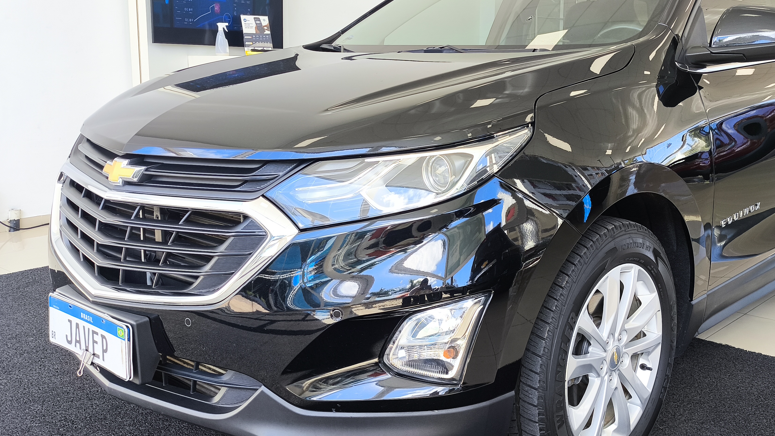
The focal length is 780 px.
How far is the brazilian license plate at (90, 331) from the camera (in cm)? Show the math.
Endpoints: (49, 294), (130, 379)
True size ≈ 27.5 cm
Apparent size = sqrt((130 - 49)^2 + (379 - 294)^2) = 117 px
Distance = focal length * true size / apparent size = 780 * 27.5 / 117 = 183.3 cm
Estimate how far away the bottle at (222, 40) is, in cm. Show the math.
Endpoints: (220, 22), (222, 54)
True size ≈ 22.7 cm
Apparent size = sqrt((222 - 220)^2 + (54 - 22)^2) = 32 px
Distance = focal length * true size / apparent size = 780 * 22.7 / 32 = 553.3 cm
